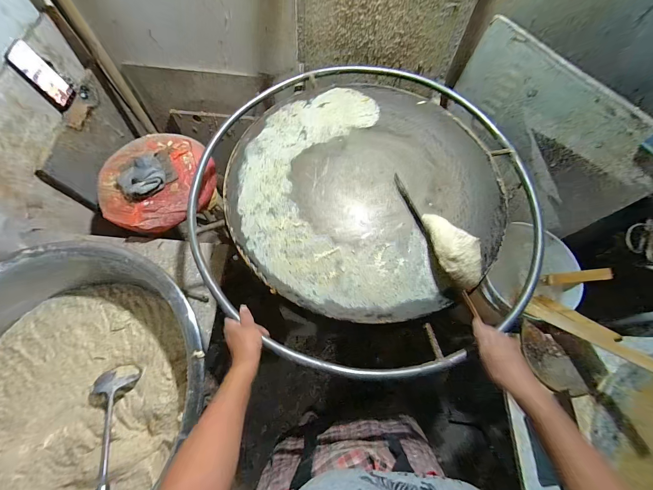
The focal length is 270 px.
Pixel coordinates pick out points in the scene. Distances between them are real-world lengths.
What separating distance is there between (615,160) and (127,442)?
1.324 meters

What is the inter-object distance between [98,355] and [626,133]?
137.0 centimetres

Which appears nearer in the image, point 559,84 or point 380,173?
point 380,173

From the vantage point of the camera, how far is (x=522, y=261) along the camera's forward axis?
0.796 m

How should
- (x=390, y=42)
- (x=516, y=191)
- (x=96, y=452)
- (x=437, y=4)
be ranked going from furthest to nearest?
(x=516, y=191) → (x=390, y=42) → (x=437, y=4) → (x=96, y=452)

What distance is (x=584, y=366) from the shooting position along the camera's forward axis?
2.157 feet

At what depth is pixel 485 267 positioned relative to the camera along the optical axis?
569 millimetres

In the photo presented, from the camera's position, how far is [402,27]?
2.664ft

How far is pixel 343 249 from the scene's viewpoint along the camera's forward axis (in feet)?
1.861

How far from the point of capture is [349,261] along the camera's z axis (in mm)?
559

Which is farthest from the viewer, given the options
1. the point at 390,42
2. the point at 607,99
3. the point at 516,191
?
the point at 516,191

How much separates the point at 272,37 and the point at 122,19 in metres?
0.465

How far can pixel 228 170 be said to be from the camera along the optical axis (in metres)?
0.648

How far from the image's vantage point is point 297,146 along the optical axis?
26.49 inches

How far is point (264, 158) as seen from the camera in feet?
2.160

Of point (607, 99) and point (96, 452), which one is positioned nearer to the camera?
point (96, 452)

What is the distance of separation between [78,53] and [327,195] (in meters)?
0.956

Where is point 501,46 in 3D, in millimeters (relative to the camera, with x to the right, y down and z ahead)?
(497, -564, 781)

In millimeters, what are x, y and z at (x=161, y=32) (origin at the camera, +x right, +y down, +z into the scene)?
(-524, -676, 872)

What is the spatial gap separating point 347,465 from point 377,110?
2.513ft

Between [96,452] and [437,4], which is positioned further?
[437,4]

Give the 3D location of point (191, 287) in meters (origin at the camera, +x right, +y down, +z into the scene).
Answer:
(-0.358, 0.112, 0.727)

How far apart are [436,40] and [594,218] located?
72.3 cm
